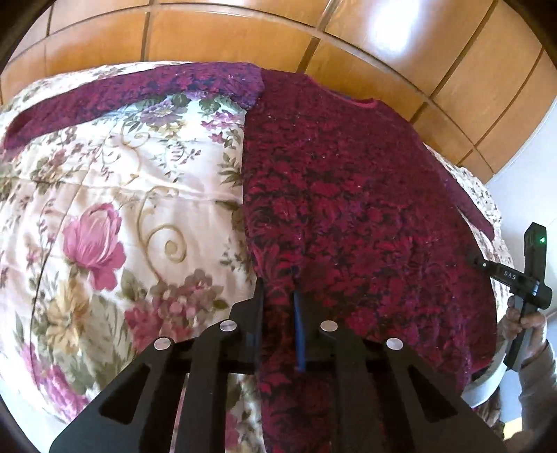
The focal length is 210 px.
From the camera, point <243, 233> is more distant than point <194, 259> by 23 millimeters.
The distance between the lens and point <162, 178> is 155 millimeters.
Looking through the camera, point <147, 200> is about 140 millimeters away.
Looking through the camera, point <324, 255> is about 141 millimeters away.
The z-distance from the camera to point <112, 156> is 147 millimeters.
